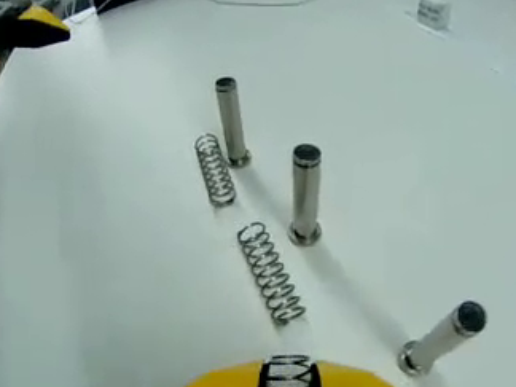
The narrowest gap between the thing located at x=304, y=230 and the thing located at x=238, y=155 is 6 centimeters.
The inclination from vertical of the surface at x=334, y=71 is 90°.
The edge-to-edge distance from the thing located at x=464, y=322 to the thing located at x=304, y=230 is 7 centimeters.
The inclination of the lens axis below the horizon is 49°.
